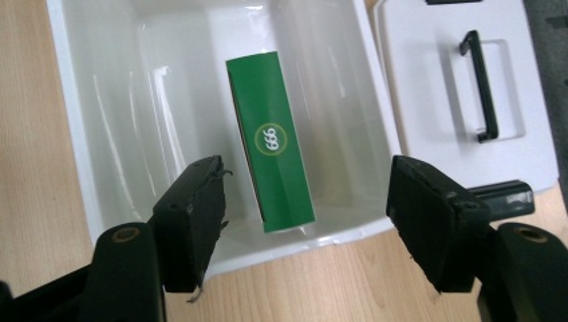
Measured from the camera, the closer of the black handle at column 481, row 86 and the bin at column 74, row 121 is the bin.
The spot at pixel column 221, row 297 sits 27.6cm from the camera.
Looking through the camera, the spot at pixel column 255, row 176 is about 14.7cm away.
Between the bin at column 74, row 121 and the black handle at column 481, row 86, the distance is 31.6cm.
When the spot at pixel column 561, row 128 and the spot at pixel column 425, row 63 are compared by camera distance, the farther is the spot at pixel column 561, row 128.
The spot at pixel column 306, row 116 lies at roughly 30.0cm from the camera.
